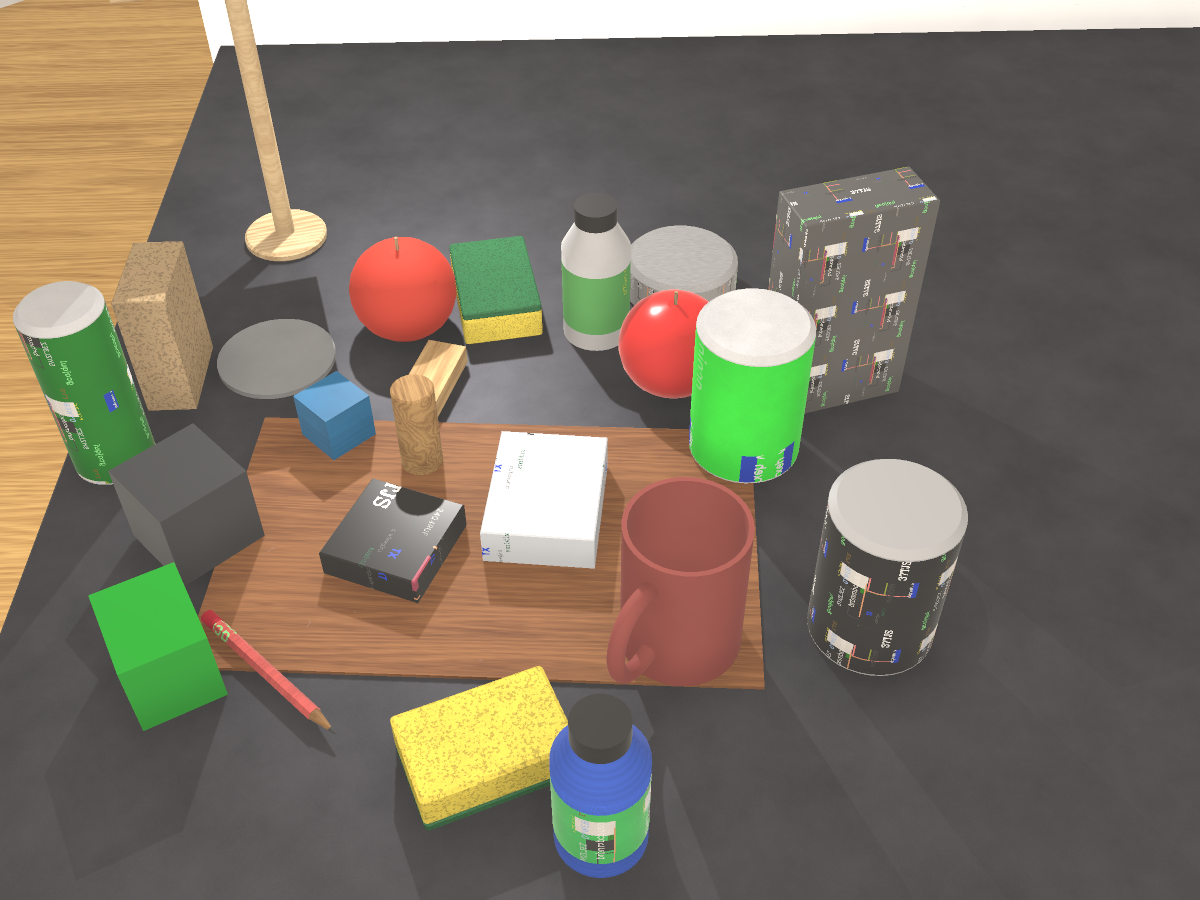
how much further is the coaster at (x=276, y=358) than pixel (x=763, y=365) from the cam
Approximately 16.6 centimetres.
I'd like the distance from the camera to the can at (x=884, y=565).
Approximately 66.2 centimetres.
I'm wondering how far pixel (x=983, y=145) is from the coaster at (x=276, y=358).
Approximately 64.8 centimetres.
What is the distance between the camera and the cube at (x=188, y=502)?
Approximately 74.8 centimetres.
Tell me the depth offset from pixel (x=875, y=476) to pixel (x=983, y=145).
Approximately 44.2 centimetres.
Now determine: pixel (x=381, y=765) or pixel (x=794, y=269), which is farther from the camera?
Pixel (x=794, y=269).
